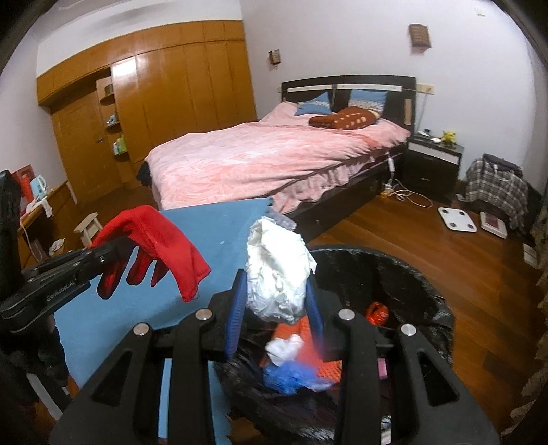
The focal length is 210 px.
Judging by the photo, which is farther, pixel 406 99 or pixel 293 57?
pixel 293 57

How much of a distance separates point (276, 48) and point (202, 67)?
1.189 meters

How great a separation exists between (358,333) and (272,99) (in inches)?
140.43

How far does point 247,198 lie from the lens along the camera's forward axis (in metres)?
0.837

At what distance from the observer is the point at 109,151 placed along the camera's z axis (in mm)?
2527

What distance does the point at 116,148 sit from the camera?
7.737 ft

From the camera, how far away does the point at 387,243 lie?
43.14 inches

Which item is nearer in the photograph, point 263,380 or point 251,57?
point 263,380

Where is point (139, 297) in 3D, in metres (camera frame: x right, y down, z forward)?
(-0.280, 0.150, 0.348)

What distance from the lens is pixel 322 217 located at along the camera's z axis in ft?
3.865

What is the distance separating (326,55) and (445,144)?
1.696 meters

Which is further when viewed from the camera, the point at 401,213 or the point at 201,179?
the point at 401,213

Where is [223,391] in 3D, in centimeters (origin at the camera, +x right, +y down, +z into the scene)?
(-6.7, 21.5, 20.1)

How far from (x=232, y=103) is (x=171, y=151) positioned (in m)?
2.243

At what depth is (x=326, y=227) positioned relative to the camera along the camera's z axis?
1.248 meters

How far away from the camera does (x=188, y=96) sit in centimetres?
260.9

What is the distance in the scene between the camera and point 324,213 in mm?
1168

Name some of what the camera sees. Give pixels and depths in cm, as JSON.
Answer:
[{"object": "white crumpled wad", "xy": [279, 270], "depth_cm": 10.5}, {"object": "pink bed", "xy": [274, 157], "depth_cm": 95.4}, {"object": "black trash bin", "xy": [421, 291], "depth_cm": 27.0}]
